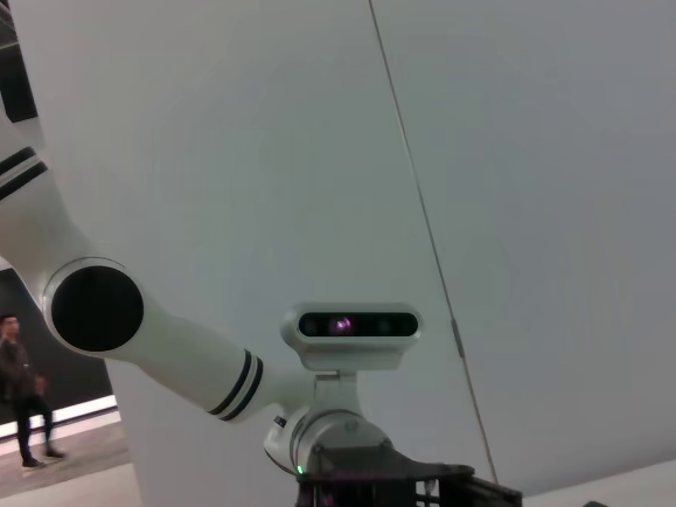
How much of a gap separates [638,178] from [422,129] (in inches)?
9.58

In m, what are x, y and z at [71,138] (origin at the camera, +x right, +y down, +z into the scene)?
(-0.299, -0.129, 0.804)

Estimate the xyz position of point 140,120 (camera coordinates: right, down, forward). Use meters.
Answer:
(-0.222, -0.149, 0.802)

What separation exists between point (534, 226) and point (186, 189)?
0.39 metres

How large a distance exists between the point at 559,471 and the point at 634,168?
343mm

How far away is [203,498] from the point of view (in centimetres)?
78.7

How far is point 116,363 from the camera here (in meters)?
0.79

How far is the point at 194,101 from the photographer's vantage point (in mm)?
801

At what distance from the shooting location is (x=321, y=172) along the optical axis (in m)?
0.79

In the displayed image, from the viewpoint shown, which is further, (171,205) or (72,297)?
(171,205)

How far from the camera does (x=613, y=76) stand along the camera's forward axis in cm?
78.7

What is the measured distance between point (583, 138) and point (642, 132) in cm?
6.5

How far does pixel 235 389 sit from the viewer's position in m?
0.56

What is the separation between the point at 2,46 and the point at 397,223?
400.3 cm

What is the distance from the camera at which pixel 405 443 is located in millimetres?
785

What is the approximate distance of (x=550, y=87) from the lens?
78.8cm

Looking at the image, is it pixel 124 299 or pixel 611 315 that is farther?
pixel 611 315

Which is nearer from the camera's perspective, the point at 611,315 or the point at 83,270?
the point at 83,270

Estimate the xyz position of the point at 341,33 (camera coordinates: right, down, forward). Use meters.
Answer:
(0.004, -0.246, 0.795)

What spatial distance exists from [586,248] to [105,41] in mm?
584

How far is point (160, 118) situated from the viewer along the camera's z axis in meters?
0.80
